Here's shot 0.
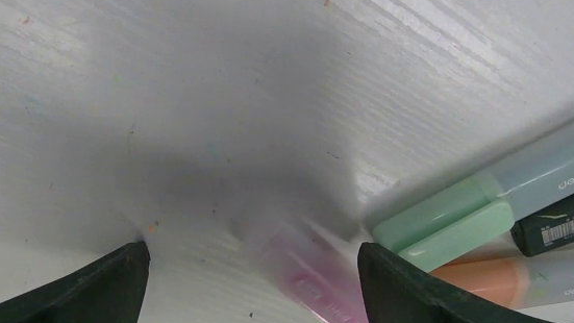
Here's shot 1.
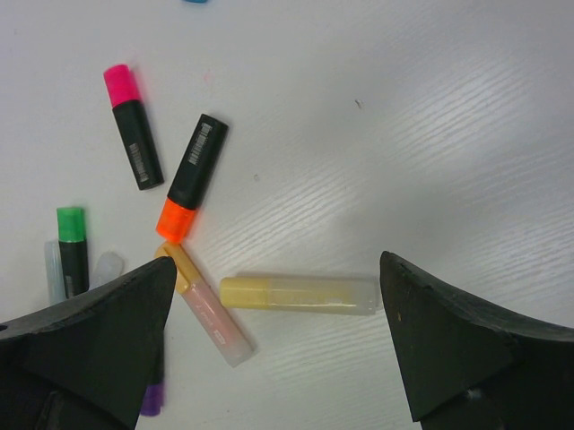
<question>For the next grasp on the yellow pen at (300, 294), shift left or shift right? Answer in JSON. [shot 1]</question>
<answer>{"value": "right"}</answer>
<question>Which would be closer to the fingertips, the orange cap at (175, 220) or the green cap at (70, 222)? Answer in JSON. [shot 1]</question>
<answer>{"value": "orange cap"}</answer>
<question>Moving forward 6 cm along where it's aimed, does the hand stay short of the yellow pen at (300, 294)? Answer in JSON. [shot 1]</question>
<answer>{"value": false}</answer>
